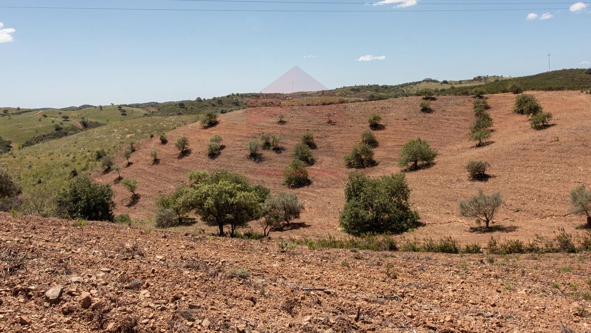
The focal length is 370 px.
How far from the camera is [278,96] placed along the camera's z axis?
6424 cm

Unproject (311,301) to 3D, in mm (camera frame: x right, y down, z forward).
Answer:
(268, 2262, 6307)

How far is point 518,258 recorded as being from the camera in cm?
1163

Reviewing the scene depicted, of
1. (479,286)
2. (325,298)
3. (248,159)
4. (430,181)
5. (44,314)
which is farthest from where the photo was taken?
(248,159)

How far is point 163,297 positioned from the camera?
5718 millimetres

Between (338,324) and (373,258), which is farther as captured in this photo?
(373,258)

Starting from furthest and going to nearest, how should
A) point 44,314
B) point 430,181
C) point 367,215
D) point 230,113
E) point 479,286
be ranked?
1. point 230,113
2. point 430,181
3. point 367,215
4. point 479,286
5. point 44,314

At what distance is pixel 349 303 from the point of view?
20.9ft

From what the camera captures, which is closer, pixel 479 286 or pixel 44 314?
pixel 44 314

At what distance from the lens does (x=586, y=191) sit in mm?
18655

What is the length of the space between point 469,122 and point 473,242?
3059 centimetres

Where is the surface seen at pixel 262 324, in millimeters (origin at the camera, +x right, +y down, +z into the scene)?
(-472, 2260, 5413)

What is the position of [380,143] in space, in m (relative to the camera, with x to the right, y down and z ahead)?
(9.19, -2.52, 39.76)

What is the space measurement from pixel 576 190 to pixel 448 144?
20.6m

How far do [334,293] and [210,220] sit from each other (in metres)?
11.3

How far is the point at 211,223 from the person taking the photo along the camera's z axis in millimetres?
17586

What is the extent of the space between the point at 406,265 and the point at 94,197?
19958mm

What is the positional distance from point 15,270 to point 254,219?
454 inches

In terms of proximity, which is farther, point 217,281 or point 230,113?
point 230,113

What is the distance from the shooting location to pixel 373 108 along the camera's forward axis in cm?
4893

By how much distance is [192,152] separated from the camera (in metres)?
39.4

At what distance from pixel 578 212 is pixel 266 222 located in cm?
1532

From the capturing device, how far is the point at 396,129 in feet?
140
